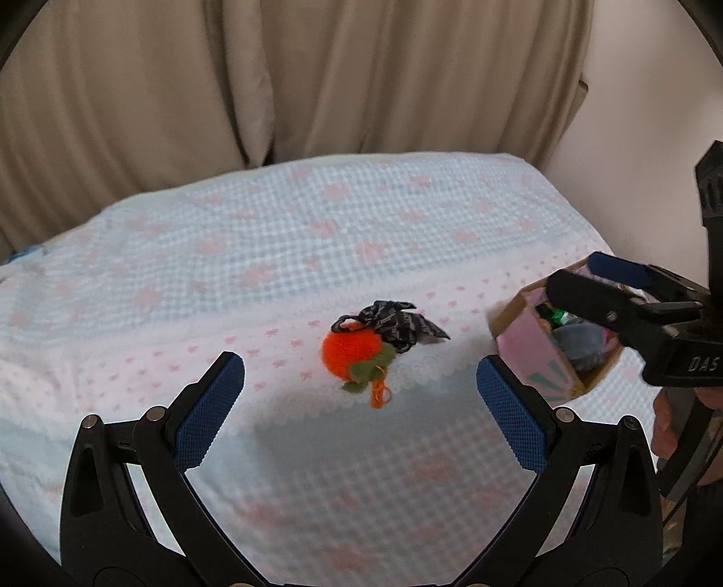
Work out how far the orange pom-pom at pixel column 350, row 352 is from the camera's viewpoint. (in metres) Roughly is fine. about 0.31 m
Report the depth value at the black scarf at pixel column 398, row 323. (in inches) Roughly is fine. about 13 in
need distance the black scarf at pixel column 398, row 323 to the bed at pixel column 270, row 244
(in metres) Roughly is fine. about 0.26 m
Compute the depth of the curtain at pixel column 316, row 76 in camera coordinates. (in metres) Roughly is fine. about 0.55 m
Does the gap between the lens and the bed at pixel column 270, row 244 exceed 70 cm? no
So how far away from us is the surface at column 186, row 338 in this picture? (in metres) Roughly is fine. about 0.33 m
